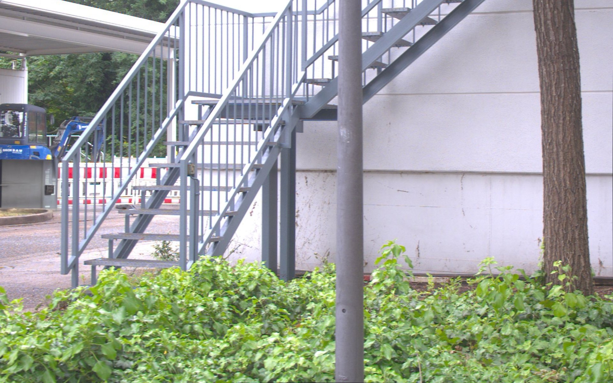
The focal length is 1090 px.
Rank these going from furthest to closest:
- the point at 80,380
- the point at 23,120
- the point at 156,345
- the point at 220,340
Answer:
the point at 23,120
the point at 220,340
the point at 156,345
the point at 80,380

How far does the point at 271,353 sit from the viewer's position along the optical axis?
16.2 ft

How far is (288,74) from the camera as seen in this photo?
1121cm

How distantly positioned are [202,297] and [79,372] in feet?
7.24

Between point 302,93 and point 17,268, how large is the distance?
513 centimetres

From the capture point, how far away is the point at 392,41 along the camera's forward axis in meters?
9.56

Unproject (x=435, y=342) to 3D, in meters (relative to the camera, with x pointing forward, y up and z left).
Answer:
(5.44, -0.77, -0.65)

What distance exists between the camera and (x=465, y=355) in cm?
561

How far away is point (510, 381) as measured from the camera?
4752 millimetres

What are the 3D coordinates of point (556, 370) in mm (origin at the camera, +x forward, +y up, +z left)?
(4971, -826, -1148)

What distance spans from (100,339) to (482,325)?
87.8 inches

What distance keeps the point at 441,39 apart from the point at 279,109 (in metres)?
1.69

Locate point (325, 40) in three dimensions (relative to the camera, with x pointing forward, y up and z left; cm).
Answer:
(1103, 147, -21)

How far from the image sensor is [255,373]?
16.0ft

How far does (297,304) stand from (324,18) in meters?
4.54

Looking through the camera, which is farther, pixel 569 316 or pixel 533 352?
pixel 569 316

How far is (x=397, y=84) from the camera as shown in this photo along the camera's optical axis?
10659mm

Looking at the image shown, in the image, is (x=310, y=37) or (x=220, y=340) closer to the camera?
(x=220, y=340)

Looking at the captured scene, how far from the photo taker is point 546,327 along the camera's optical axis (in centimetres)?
572

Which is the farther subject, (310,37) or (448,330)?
(310,37)

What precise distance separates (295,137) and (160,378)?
5.09 meters

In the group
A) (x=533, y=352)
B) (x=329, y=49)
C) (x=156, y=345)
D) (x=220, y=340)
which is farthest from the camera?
(x=329, y=49)

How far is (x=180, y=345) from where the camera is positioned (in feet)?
18.5
